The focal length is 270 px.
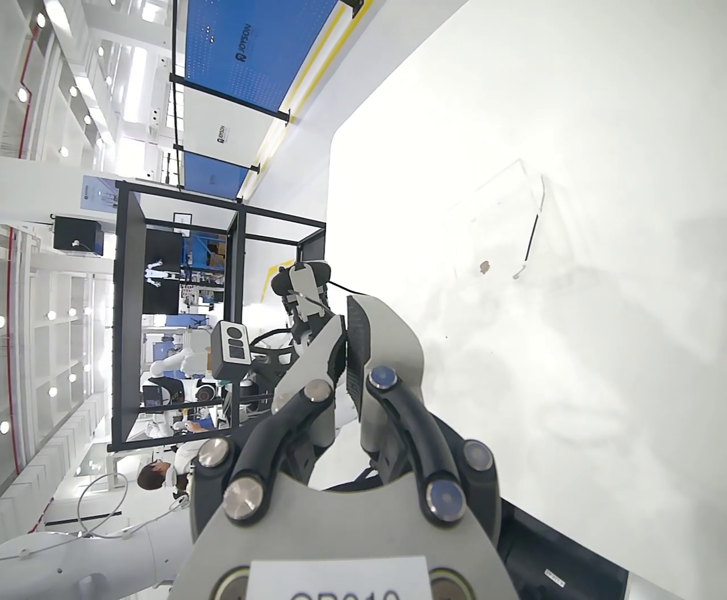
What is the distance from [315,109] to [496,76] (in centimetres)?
274.6

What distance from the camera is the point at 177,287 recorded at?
12.529 feet

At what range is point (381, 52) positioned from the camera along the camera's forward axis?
162.5 centimetres

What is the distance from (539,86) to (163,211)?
4470 millimetres

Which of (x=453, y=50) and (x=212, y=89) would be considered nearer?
(x=453, y=50)

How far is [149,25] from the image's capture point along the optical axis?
2984 mm

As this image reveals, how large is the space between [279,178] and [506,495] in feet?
11.94

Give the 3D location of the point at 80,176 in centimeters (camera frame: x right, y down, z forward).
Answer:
(-321.0, -145.3, 297.4)

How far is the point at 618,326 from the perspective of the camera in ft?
0.66

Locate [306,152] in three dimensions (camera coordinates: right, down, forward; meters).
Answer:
(-0.463, -1.416, 2.601)

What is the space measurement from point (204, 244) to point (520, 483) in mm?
4307

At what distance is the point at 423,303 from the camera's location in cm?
39.1

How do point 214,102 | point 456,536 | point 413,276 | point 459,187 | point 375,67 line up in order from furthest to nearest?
1. point 214,102
2. point 375,67
3. point 413,276
4. point 459,187
5. point 456,536

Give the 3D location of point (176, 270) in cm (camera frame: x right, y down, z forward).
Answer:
(-246.4, -39.2, 375.0)

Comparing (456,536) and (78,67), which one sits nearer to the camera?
(456,536)

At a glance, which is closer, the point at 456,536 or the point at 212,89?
the point at 456,536

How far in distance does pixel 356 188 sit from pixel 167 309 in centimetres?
419.8

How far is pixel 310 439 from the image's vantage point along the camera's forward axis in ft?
0.26

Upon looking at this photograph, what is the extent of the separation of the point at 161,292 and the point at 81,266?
1.52 m

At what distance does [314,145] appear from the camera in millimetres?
2443

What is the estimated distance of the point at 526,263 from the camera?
0.27 meters

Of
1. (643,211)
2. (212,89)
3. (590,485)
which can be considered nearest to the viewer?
(643,211)

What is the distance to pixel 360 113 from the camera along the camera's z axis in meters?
0.58
